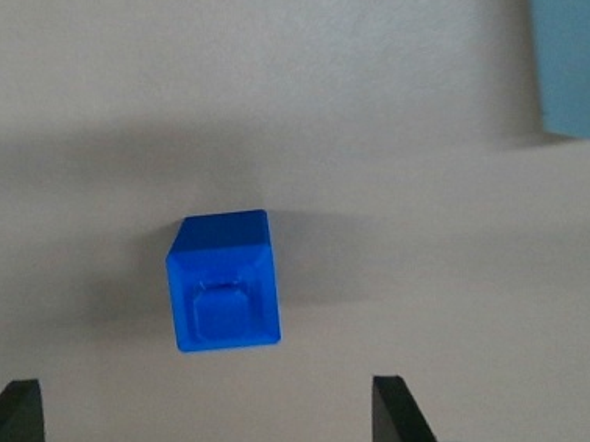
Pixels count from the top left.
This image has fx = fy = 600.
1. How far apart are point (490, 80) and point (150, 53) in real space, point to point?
roughly 17.6 cm
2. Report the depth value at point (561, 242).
roughly 33.6 cm
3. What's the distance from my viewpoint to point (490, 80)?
roughly 31.4 cm
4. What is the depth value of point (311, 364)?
roughly 34.1 cm
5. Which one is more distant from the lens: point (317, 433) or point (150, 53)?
point (317, 433)
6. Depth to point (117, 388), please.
roughly 33.5 cm
